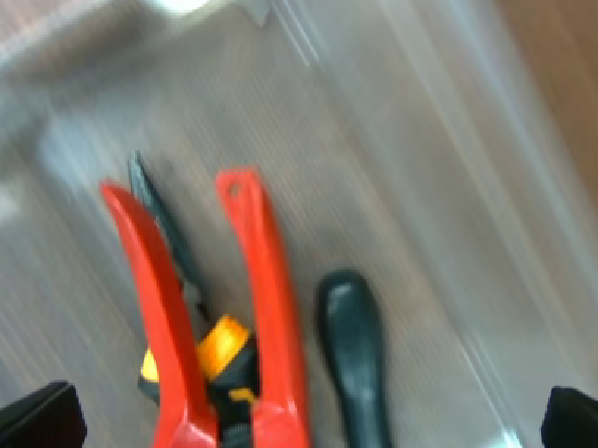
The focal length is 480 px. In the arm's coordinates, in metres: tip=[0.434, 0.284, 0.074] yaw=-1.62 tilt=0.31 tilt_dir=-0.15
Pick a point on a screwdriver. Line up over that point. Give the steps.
Screwdriver: at (346, 304)
Spot straight below the gripper: (307, 305)
Offset right in the picture ≈ 0.013 m
Offset up in the picture ≈ 0.003 m
Picture right, in the arm's axes = (cos(yaw), sin(yaw)) = (cos(-1.62), sin(-1.62)) = (-0.049, -0.999)
Picture up, in the arm's axes = (-sin(yaw), cos(yaw)) = (0.999, -0.049)
Move = offset right · picture right + offset up · picture up = 0.013 · (-0.049, -0.999) + 0.003 · (0.999, -0.049) = (0.002, -0.013) m
New position = tip + move = (0.434, 0.284) + (0.002, -0.013) = (0.436, 0.271) m
Distance to move = √(0.002² + (-0.013)²) = 0.013 m
Already lined up (within 0.02 m)? 0.013 < 0.02, so yes
